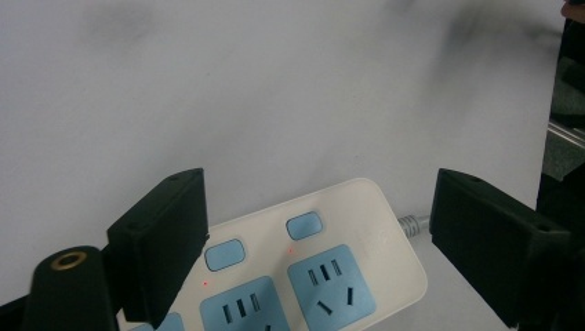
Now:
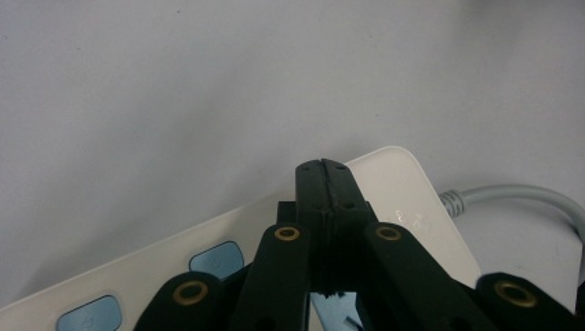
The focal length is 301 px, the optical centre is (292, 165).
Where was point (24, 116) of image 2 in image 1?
[90, 146]
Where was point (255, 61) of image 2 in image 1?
[264, 112]
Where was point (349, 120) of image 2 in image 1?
[334, 159]
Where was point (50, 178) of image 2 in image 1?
[105, 192]
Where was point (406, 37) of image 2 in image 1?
[383, 97]
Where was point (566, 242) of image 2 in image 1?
hidden
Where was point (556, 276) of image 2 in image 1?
hidden
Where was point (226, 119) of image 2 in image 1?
[239, 154]
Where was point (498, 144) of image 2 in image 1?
hidden
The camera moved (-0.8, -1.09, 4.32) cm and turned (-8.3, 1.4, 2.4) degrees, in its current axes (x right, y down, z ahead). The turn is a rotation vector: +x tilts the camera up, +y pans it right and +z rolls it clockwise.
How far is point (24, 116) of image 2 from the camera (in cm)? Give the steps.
In image 1: (90, 146)
Lens distortion: small
With the camera's turn undone = (90, 146) rotated by (8.3, -1.4, -2.4) degrees = (74, 110)
Disparity in x = 74 − 24 = 50 px
Pixels from centre = 74 − 292 = -218 px
Depth = (focal length × move right − pixels from centre × move ahead) / disparity = (301 × (-0.8) − (-218) × 4.32) / 50 = (-240.8 − (-941.76)) / 50 = 700.96 / 50 = 14.0 cm
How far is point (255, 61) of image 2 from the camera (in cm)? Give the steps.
In image 1: (264, 112)
Lens distortion: small
With the camera's turn undone = (264, 112) rotated by (8.3, -1.4, -2.4) degrees = (252, 67)
Disparity in y = 67 − 61 = 6 px, too small to triangulate
Estimated depth ≈ 16.8 cm
